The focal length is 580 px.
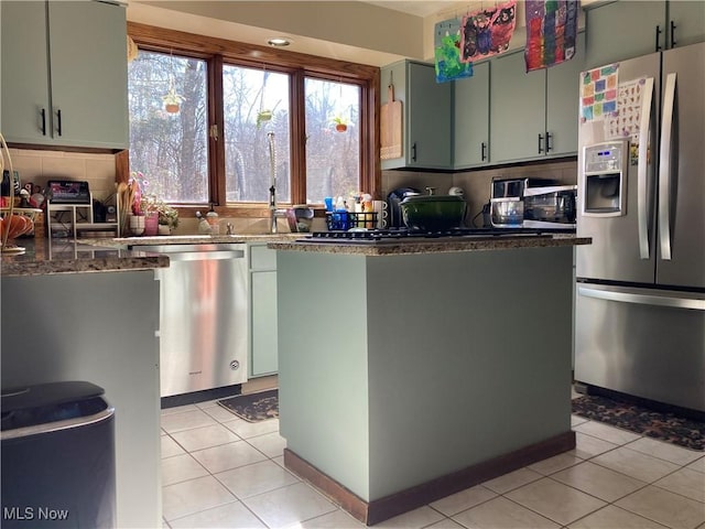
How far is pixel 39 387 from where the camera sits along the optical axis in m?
1.32

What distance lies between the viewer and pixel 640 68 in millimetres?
3025

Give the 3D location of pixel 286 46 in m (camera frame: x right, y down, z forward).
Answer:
(-0.46, -1.54, 4.08)

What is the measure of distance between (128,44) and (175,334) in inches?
68.9

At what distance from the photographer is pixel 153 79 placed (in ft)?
12.3

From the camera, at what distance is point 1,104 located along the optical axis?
296cm

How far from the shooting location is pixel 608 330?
3.26 meters

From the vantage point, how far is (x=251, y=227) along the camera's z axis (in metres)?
4.13

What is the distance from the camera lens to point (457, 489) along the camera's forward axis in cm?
219

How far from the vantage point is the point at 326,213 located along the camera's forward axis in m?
4.46

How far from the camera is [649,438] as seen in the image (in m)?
2.70

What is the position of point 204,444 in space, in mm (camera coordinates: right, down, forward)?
(-690, 839, 2689)

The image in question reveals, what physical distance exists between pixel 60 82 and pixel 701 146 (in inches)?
131

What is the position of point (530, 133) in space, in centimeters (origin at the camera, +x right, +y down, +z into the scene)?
(126, -93, 410)

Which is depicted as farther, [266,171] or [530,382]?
[266,171]

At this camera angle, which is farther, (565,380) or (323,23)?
(323,23)

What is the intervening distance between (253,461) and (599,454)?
59.2 inches

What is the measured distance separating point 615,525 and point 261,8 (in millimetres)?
3387

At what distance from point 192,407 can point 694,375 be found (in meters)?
2.66

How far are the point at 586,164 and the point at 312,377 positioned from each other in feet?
6.85

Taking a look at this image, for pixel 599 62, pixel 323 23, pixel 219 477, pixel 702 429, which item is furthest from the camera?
pixel 323 23

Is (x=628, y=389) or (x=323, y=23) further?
(x=323, y=23)

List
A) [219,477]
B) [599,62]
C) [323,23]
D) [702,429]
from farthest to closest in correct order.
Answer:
[323,23] → [599,62] → [702,429] → [219,477]
